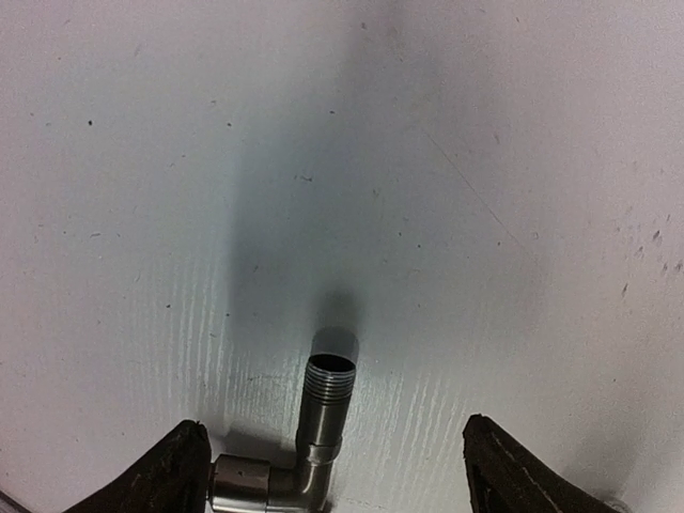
<question>For my depth test, please say which of the spot at pixel (22, 214) and the spot at pixel (534, 108) is the farther object.</question>
<answer>The spot at pixel (22, 214) is farther.</answer>
<question>For my depth test, please say which of the spot at pixel (651, 203) and the spot at pixel (35, 248) is the farther object.</question>
<answer>The spot at pixel (35, 248) is farther.</answer>
<question>What is the depth value of the spot at pixel (382, 186)?</question>
<answer>Its depth is about 14.2cm.</answer>
<question>Please tell me the depth of the spot at pixel (99, 190) as seen from the camera.</question>
<answer>It's roughly 15.1cm from the lens.</answer>
<question>At what distance from the camera does the spot at pixel (570, 402) appear?</question>
<answer>14.6cm.</answer>
